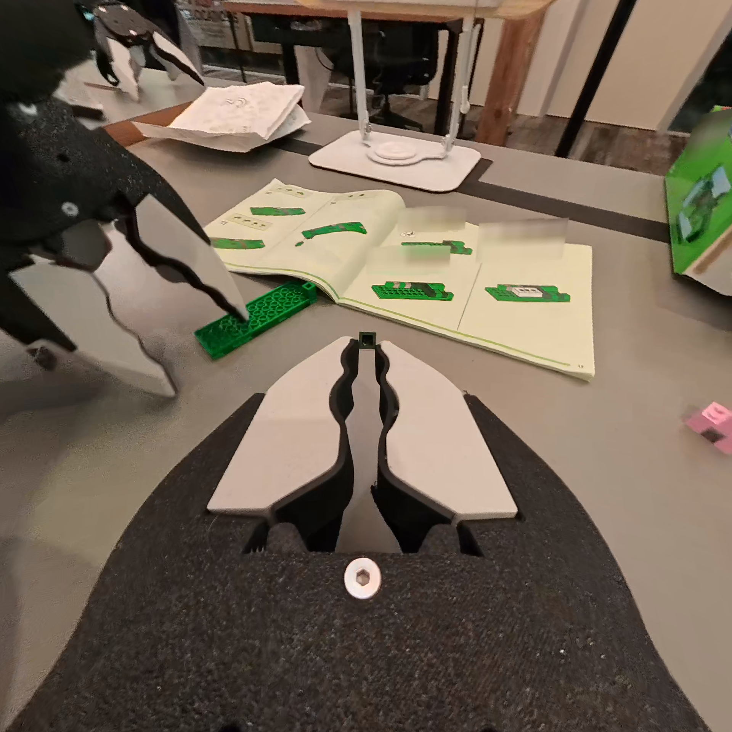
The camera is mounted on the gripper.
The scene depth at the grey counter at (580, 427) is 19.3 cm.
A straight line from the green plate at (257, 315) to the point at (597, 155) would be 311.1 cm long.
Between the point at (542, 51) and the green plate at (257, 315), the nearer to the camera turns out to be the green plate at (257, 315).
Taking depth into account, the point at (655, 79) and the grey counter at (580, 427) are 383.1 cm apart.
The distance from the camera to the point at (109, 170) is 15.9 cm.
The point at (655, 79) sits 240.8 cm from the camera.
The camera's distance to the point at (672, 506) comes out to 16.4 cm.
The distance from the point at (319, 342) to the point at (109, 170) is 15.0 cm.
